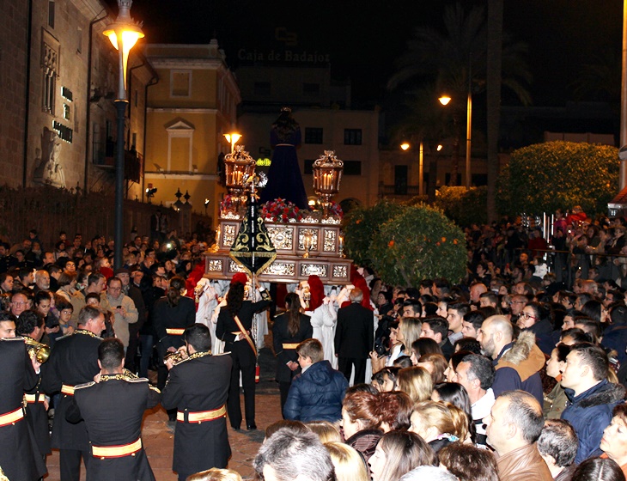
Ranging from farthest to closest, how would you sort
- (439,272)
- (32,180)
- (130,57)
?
1. (130,57)
2. (32,180)
3. (439,272)

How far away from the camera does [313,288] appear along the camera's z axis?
1347cm

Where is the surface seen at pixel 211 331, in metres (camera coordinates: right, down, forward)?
(-1.67, 1.50, 13.31)

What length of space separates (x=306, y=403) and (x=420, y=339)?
1.18m

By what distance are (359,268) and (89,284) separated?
27.0ft

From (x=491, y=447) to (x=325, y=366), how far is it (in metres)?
2.24

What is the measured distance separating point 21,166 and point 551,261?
15.3m

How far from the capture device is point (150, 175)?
4891 cm

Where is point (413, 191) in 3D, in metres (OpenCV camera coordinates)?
(7.82, -3.79, 63.44)

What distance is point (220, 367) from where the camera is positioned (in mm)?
7113

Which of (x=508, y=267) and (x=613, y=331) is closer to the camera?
(x=613, y=331)

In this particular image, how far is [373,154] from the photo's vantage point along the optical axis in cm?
6150

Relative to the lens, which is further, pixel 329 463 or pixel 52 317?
pixel 52 317

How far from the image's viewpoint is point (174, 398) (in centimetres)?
694

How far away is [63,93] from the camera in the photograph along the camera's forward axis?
93.1 feet

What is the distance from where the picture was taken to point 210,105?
161ft

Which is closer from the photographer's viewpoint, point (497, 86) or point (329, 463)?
point (329, 463)

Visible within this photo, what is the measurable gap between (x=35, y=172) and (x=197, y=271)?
1252cm

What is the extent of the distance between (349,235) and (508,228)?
464 cm

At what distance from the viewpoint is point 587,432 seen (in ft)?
18.0

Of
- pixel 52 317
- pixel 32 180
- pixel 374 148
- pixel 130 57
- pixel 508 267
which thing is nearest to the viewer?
pixel 52 317

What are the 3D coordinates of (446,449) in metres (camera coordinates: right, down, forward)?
(0.67, 1.05, 4.07)

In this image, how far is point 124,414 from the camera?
20.3 ft
